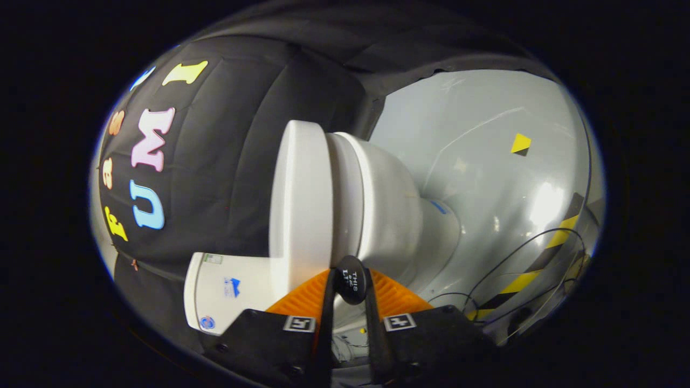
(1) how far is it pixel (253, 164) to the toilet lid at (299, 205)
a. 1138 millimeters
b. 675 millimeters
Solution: b
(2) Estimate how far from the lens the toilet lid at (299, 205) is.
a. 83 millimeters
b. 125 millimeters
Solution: b
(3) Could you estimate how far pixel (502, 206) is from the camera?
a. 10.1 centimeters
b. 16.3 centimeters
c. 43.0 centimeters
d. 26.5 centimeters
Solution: d
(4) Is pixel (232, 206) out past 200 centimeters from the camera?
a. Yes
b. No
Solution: b
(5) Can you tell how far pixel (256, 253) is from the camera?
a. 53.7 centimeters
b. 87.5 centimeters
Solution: b
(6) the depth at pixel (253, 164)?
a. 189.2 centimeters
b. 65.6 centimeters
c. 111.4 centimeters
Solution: b
